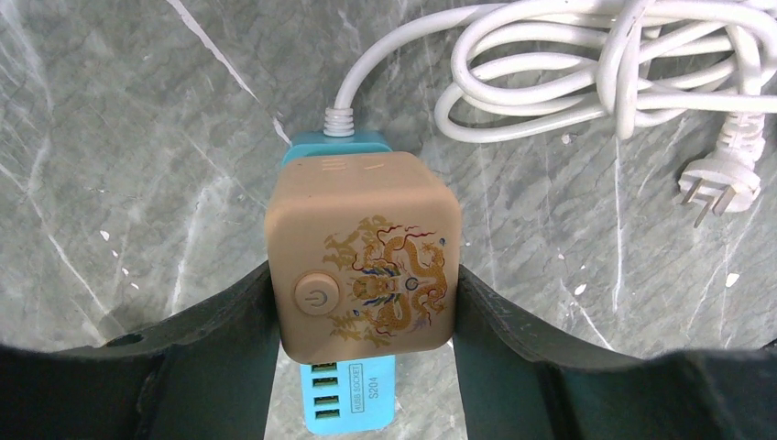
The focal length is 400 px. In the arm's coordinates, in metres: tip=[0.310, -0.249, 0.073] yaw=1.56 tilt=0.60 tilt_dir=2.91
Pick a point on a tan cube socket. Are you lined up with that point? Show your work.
Tan cube socket: pixel (363, 220)
Going straight down, the gripper lands at: (371, 268)
Offset right in the image: about -0.005 m
Offset up in the image: about 0.029 m
Image right, in the arm's axes = (cos(yaw), sin(yaw)) = (cos(1.56), sin(1.56)) = (0.011, 1.000)
Image up, in the arm's axes = (-sin(yaw), cos(yaw)) = (-1.000, 0.011)
Move = offset right * image right + offset up * image up = -0.005 * (0.011, 1.000) + 0.029 * (-1.000, 0.011) = (-0.029, -0.005) m
New position = tip + move = (0.310, -0.249) + (-0.029, -0.005) = (0.281, -0.254) m
Distance to move = sqrt((-0.029)^2 + (-0.005)^2) = 0.029 m
Lined up (within 0.02 m)? 0.029 >= 0.02, so no
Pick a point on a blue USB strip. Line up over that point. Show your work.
Blue USB strip: pixel (346, 387)
Going straight down, the gripper lands at: (371, 268)
Offset right in the image: about -0.009 m
Offset up in the image: about -0.081 m
Image right, in the arm's axes = (cos(yaw), sin(yaw)) = (cos(1.56), sin(1.56)) = (0.011, 1.000)
Image up, in the arm's axes = (-sin(yaw), cos(yaw)) = (-1.000, 0.011)
Move = offset right * image right + offset up * image up = -0.009 * (0.011, 1.000) + (-0.081) * (-1.000, 0.011) = (0.081, -0.010) m
New position = tip + move = (0.310, -0.249) + (0.081, -0.010) = (0.391, -0.259) m
Distance to move = sqrt(0.081^2 + (-0.010)^2) = 0.082 m
Lined up to begin with (within 0.02 m)? 0.082 >= 0.02, so no
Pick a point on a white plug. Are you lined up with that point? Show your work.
White plug: pixel (718, 182)
Going straight down, the gripper lands at: (371, 268)
Offset right in the image: about 0.202 m
Offset up in the image: about 0.019 m
Image right, in the arm's axes = (cos(yaw), sin(yaw)) = (cos(1.56), sin(1.56)) = (0.011, 1.000)
Image up, in the arm's axes = (-sin(yaw), cos(yaw)) = (-1.000, 0.011)
Move = offset right * image right + offset up * image up = 0.202 * (0.011, 1.000) + 0.019 * (-1.000, 0.011) = (-0.017, 0.202) m
New position = tip + move = (0.310, -0.249) + (-0.017, 0.202) = (0.293, -0.047) m
Distance to move = sqrt((-0.017)^2 + 0.202^2) = 0.203 m
Lined up (within 0.02 m)? 0.203 >= 0.02, so no
